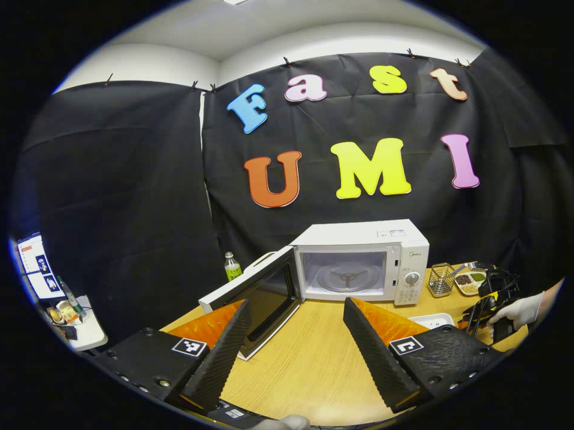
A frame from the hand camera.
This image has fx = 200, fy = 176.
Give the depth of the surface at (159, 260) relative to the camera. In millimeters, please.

~774mm

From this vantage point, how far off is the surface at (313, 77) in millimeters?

~750mm

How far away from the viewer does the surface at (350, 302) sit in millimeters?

~129mm

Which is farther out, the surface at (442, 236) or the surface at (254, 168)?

the surface at (254, 168)

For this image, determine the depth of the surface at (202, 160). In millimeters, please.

~970mm

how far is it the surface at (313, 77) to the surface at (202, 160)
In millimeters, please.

~797mm

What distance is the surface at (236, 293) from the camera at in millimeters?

~332mm

